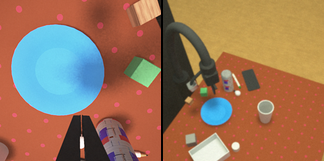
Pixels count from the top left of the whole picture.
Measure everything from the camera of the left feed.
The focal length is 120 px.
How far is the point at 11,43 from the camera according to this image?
21.0 cm

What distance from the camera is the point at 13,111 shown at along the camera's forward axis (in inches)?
9.86

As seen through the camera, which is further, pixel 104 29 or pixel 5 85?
pixel 5 85

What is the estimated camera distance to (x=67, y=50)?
210 mm

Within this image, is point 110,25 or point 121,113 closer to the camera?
point 110,25

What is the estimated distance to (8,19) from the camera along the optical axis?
199mm

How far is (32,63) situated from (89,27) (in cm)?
11.5

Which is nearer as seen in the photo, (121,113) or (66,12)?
(66,12)

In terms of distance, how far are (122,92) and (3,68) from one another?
0.228 metres

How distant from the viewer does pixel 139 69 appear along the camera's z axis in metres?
0.191

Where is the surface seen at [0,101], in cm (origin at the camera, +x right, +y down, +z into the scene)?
(-16.1, 4.2, 24.4)

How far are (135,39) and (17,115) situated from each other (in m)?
0.267

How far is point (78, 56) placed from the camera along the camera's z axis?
21.3 cm

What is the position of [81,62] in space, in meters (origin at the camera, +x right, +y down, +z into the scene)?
(0.002, -0.031, 0.216)

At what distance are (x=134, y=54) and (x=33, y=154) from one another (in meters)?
0.306

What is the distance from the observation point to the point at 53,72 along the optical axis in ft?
0.727

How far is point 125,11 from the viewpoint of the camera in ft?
0.645
